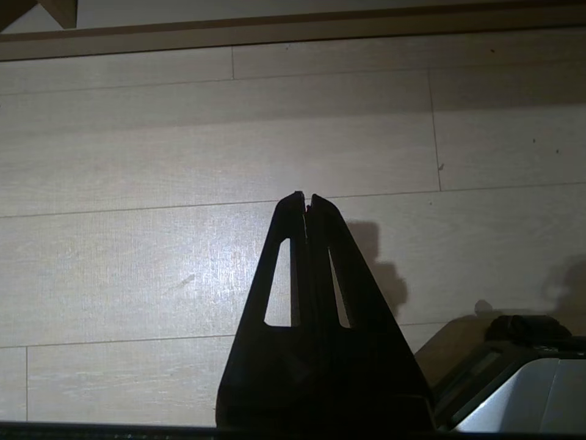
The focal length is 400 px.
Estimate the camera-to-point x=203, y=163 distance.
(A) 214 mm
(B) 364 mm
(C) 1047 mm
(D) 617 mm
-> D
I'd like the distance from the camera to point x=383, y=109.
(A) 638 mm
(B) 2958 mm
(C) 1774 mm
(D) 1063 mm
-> A
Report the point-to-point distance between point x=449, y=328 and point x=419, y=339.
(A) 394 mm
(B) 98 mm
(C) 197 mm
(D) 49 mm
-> D
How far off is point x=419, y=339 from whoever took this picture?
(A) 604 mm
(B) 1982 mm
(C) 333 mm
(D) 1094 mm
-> A
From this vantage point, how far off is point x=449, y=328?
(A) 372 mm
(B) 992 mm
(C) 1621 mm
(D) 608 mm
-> D
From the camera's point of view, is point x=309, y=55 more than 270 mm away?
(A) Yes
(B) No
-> A
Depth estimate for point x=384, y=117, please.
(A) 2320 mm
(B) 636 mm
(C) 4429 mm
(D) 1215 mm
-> B
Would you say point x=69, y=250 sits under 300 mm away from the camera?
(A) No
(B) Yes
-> A
